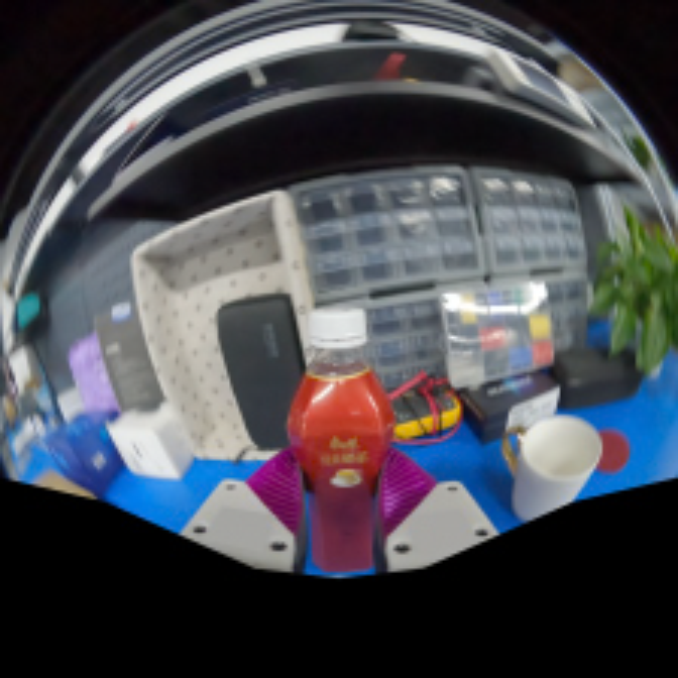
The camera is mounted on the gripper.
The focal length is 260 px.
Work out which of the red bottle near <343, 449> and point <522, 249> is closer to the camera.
red bottle near <343, 449>
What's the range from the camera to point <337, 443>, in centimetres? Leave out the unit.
10.1
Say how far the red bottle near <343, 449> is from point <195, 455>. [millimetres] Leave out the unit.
395
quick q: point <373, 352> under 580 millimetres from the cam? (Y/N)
Y
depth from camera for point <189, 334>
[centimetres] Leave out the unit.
38.6
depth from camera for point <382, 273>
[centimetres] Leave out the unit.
37.1
